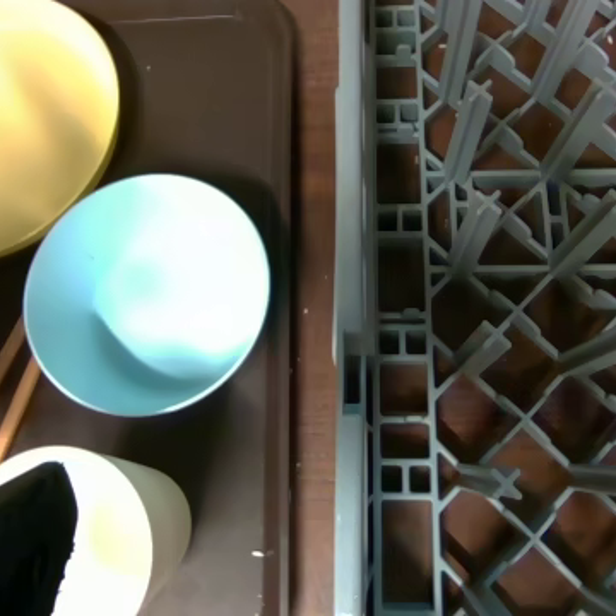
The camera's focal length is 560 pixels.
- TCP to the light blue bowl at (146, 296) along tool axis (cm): 20.7
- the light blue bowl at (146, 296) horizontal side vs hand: left
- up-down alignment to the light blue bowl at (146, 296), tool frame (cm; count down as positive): 5.1
